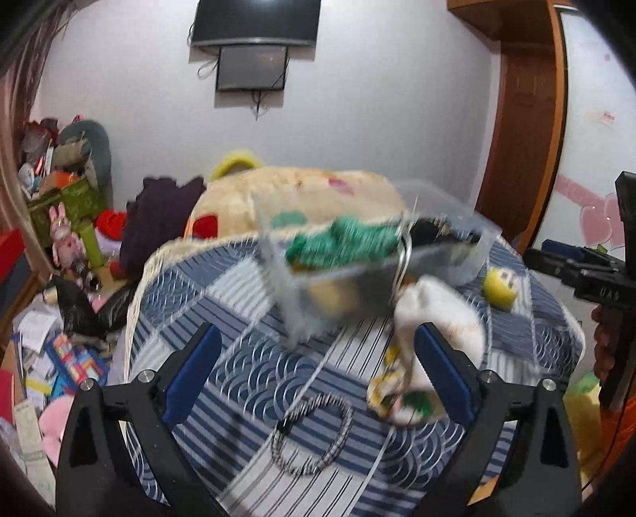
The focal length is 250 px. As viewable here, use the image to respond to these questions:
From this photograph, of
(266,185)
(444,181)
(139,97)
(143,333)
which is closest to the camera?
(143,333)

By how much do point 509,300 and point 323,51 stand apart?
1609 millimetres

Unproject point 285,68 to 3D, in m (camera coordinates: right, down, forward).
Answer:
(-0.190, -1.074, 1.082)

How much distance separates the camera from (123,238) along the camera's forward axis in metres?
0.556

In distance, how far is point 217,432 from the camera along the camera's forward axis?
0.132 metres

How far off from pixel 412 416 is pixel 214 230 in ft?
1.905

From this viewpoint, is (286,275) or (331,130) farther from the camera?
(331,130)

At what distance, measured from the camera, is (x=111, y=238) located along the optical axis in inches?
27.55

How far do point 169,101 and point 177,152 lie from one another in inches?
13.62

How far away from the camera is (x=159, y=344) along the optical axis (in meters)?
0.184

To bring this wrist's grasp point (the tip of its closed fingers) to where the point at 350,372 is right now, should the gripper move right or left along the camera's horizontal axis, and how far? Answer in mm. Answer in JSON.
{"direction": "right", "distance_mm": 26}

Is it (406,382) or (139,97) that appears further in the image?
(139,97)

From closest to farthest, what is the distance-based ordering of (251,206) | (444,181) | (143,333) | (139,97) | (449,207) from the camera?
(143,333) → (449,207) → (251,206) → (139,97) → (444,181)

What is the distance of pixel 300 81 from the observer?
120.7cm

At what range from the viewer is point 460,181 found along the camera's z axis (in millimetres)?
1941

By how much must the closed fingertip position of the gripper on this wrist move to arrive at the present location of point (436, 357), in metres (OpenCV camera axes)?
(0.047, 0.005, -0.048)

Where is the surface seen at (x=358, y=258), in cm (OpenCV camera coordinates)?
(2.8, 0.1, 17.3)

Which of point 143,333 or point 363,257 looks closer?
point 363,257

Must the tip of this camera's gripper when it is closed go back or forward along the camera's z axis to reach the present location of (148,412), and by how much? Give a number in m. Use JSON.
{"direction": "back", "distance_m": 0.085}

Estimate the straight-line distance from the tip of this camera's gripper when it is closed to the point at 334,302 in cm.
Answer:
5.5

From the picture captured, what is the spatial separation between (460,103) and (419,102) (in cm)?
47.5

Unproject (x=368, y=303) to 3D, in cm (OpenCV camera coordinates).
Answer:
(4.3, 3.9, 20.3)

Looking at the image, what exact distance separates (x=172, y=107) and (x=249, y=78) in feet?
1.627

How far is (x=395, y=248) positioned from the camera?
0.600 feet

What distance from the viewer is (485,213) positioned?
194.7 cm

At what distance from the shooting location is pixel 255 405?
0.155 meters

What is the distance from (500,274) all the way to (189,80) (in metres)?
1.634
